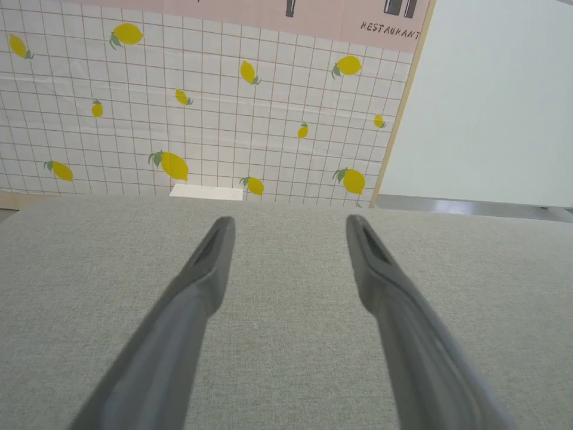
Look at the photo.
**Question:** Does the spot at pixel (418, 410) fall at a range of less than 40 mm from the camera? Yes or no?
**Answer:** no

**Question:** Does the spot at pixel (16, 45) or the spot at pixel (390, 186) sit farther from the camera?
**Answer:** the spot at pixel (390, 186)

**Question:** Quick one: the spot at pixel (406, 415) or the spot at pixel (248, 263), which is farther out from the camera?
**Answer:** the spot at pixel (248, 263)

